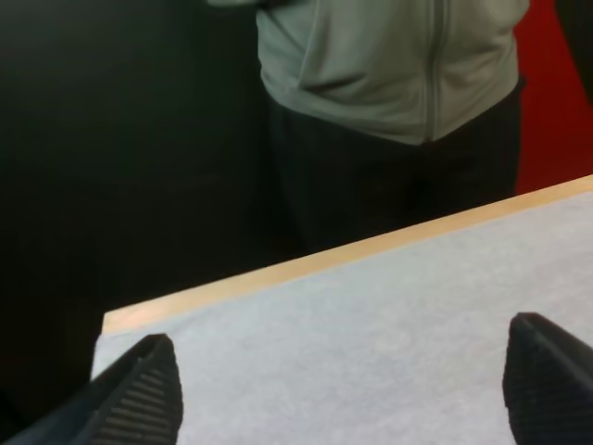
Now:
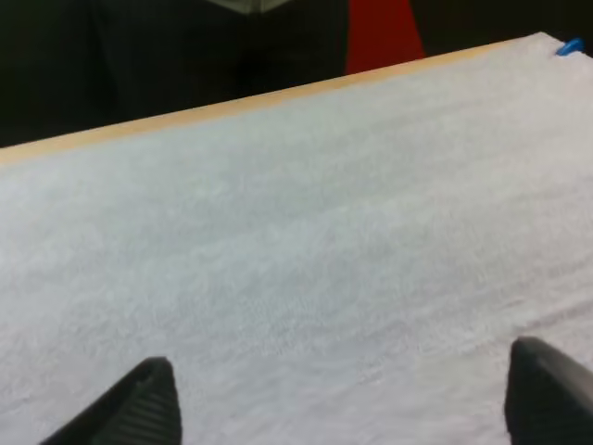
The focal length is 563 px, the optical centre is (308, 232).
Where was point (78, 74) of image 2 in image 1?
[256, 193]
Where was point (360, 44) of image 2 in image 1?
[533, 142]
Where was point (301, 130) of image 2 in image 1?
[485, 271]
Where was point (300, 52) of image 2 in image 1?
[475, 172]
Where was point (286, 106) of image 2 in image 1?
[466, 239]
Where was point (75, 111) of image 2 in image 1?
[253, 224]
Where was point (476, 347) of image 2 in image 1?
out of view
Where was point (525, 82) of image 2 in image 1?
out of view
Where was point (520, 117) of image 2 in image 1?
out of view
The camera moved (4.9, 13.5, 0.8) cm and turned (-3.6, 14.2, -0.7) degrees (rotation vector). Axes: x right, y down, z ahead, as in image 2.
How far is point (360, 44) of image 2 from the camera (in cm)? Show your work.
In image 1: (533, 142)
Lens distortion: small
With the camera's turn undone = (533, 142) rotated by (3.6, -14.2, 0.7) degrees = (386, 114)
Shift in y = 114 - 44 = 70 px
Pixels from centre = 114 - 232 = -118 px
Depth = (focal length * move down - pixels from centre * move ahead) / shift = (563 * 13.5 - (-118) * 0.8) / 70 = (7600.5 - (-94.4)) / 70 = 7694.9 / 70 = 109.9 cm
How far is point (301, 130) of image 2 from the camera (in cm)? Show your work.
In image 1: (485, 271)
Lens distortion: small
With the camera's turn undone = (485, 271) rotated by (3.6, -14.2, 0.7) degrees = (339, 236)
Shift in y = 236 - 130 = 106 px
Pixels from centre = 236 - 232 = 4 px
Depth = (focal length * move down - pixels from centre * move ahead) / shift = (563 * 13.5 - 4 * 0.8) / 106 = (7600.5 - 3.2) / 106 = 7597.3 / 106 = 71.7 cm
